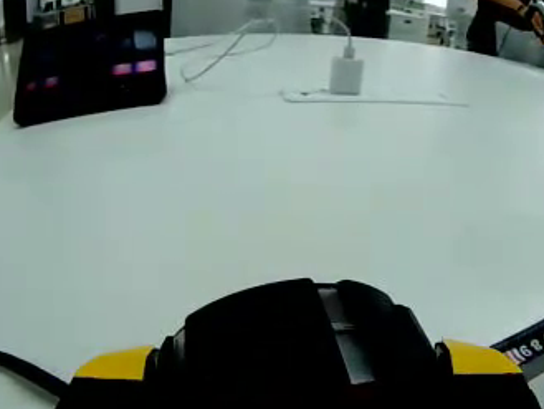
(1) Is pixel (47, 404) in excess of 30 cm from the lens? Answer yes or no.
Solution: no
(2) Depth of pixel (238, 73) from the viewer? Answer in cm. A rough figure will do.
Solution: roughly 57 cm
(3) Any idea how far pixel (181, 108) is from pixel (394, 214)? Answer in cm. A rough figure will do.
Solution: roughly 30 cm
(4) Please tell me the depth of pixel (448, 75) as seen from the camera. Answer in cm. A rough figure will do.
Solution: roughly 66 cm
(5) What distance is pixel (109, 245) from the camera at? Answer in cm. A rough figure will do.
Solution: roughly 22 cm
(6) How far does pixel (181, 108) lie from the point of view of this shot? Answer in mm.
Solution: roughly 429 mm
